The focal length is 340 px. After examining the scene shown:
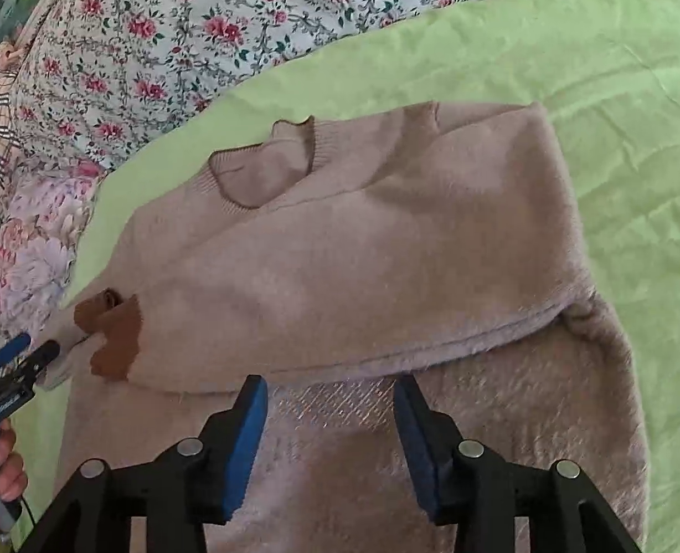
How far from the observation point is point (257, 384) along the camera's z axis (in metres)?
0.108

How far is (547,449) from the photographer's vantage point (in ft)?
0.333

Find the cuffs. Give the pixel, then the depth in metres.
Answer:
[111, 340], 0.291 metres

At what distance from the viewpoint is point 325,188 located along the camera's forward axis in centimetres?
27.3

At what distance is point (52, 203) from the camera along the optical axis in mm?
489

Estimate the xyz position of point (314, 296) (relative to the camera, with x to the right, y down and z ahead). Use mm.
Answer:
(-17, 13, 228)

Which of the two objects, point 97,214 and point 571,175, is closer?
point 571,175

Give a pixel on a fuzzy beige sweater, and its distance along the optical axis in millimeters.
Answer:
(360, 262), 224 millimeters

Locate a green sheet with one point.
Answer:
(664,152)

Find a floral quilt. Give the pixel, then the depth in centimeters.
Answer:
(221, 13), 32.0 centimeters

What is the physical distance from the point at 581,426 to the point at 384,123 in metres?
0.270

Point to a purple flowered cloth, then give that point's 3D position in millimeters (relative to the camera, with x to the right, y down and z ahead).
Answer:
(39, 240), at (-579, -80, 463)

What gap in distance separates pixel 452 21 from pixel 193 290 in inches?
14.71

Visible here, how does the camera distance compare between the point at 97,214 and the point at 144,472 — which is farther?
the point at 97,214

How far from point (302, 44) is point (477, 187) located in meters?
0.324

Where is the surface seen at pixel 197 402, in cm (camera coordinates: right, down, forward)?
(-10.0, 8.7, 21.2)

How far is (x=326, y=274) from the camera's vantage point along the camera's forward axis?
231mm

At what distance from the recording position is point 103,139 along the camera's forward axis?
0.478m

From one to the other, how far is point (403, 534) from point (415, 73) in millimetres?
357

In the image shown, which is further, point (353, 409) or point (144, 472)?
point (353, 409)

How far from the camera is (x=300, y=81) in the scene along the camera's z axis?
1.151ft

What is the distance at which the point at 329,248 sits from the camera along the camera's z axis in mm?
238
